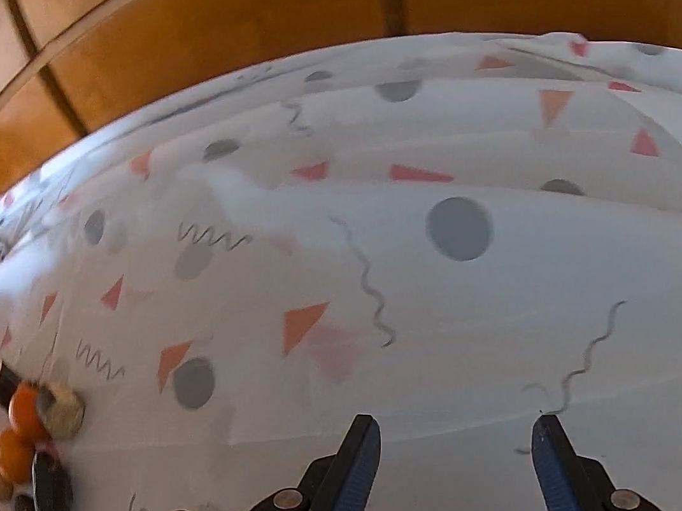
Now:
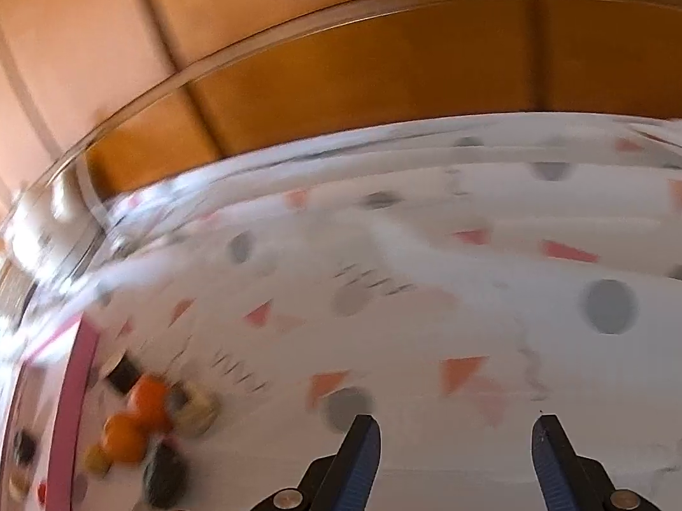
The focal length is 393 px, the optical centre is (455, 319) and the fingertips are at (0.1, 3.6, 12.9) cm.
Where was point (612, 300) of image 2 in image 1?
[465, 220]
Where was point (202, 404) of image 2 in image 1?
[66, 403]
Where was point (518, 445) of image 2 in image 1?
[369, 400]
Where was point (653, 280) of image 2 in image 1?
[516, 194]
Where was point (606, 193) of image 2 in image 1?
[461, 107]
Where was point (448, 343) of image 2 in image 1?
[288, 293]
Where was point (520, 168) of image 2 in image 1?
[364, 93]
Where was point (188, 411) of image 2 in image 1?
[54, 414]
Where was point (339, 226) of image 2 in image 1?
[179, 185]
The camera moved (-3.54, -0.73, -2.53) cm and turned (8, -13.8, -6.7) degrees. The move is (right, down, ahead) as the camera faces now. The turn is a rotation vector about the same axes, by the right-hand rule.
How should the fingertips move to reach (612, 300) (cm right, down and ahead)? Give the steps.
Same point in image 1: (465, 220)
Lens distortion: too large to triangulate
Depth by eye ≈ 20.2 cm
Right of the camera ≈ 8.6 cm
Down from the camera ≈ -1.1 cm
Offset = (right, down, depth) - fingertips = (8.6, -1.1, 20.2) - (0.1, 3.6, 12.9) = (8.5, -4.7, 7.3) cm
Between the fingers? no
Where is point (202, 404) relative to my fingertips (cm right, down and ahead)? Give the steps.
Same point in image 1: (66, 403)
Lens distortion: too large to triangulate
Depth by eye ≈ 21.8 cm
Right of the camera ≈ -16.8 cm
Down from the camera ≈ 5.7 cm
Offset = (right, down, depth) - fingertips = (-16.8, 5.7, 21.8) - (0.1, 3.6, 12.9) = (-16.9, 2.1, 8.9) cm
Between the fingers? no
